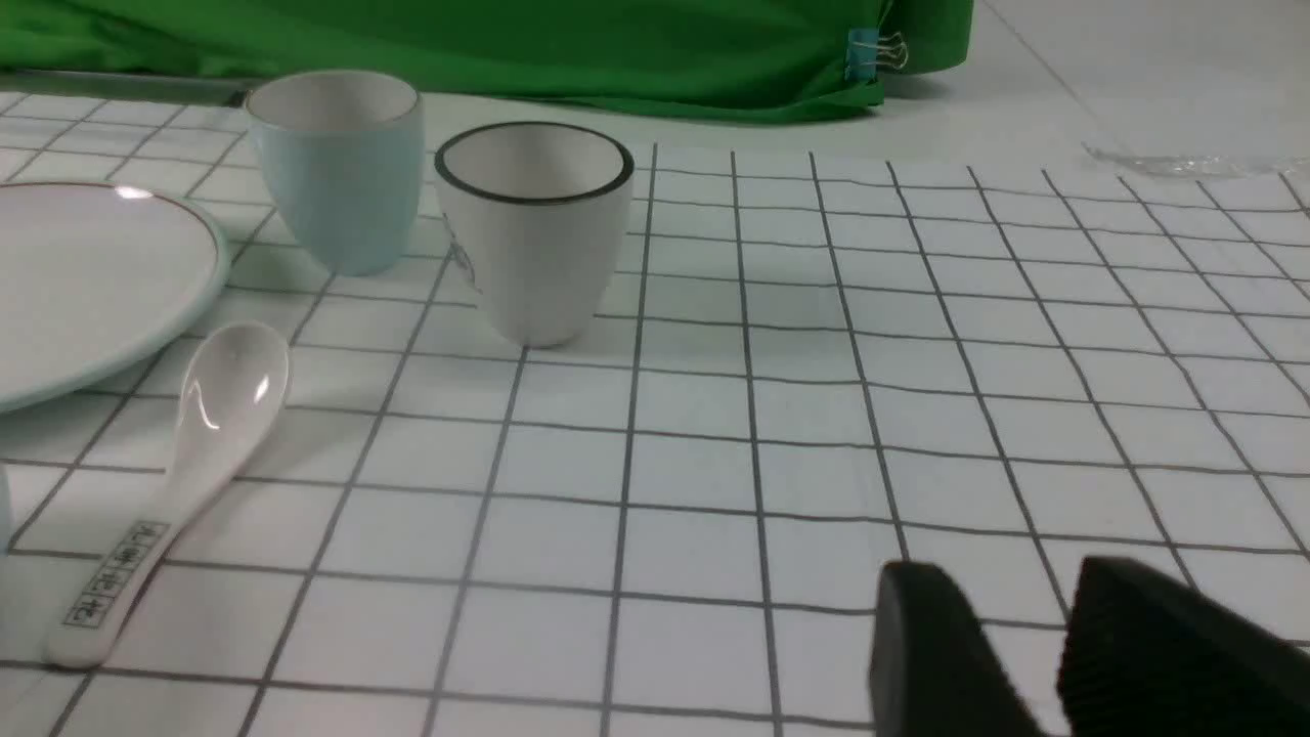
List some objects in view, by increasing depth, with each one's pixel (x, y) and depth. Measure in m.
1. white cup: [536, 213]; 0.336 m
2. white spoon: [234, 385]; 0.337 m
3. light blue cup: [339, 153]; 0.381 m
4. white plate: [96, 278]; 0.407 m
5. clear plastic object: [1182, 166]; 0.594 m

